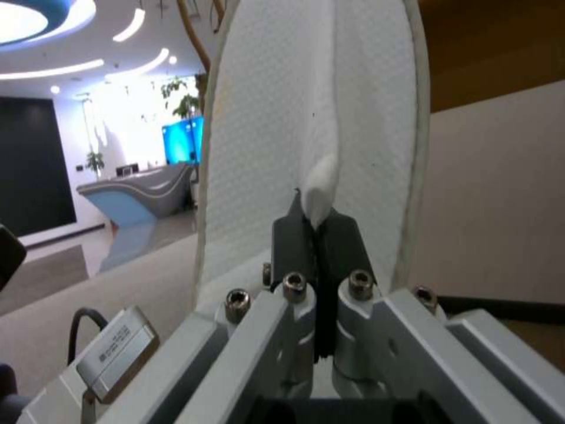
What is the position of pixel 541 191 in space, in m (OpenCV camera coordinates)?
(0.807, -0.050, 0.867)

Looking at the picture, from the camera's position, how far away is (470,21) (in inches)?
26.50

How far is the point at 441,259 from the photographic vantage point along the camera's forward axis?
105.1cm

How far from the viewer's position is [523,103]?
0.860 m

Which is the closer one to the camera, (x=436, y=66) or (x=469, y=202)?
(x=436, y=66)

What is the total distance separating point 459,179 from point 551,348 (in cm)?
44.3

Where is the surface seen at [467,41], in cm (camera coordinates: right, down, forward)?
(45.6, -31.5, 68.7)

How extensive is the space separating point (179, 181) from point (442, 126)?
5.065 metres

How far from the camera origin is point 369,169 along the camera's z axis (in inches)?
5.72

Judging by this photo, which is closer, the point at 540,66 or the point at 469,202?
the point at 540,66

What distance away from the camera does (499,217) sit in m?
0.935

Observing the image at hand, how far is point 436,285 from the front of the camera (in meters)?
1.060

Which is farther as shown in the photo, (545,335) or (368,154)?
(545,335)

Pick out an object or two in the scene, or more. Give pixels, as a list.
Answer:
- slipper (276, 136)

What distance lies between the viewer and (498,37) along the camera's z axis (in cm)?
65.6

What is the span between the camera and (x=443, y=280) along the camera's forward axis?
1057 mm

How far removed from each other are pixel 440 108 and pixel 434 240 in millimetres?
441

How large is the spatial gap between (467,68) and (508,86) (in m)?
0.098
